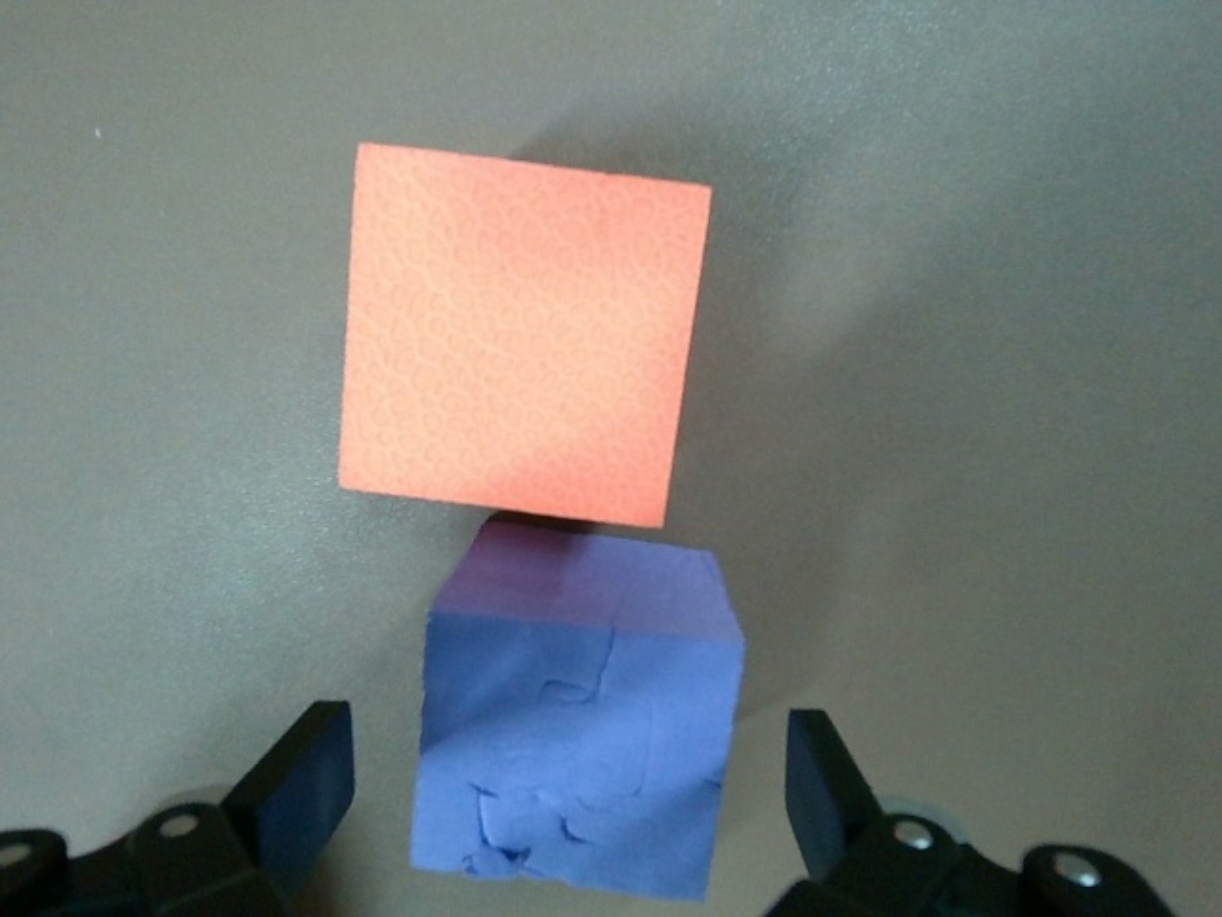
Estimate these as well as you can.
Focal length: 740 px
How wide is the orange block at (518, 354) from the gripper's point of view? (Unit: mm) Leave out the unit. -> 59
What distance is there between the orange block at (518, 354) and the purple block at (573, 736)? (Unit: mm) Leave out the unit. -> 75
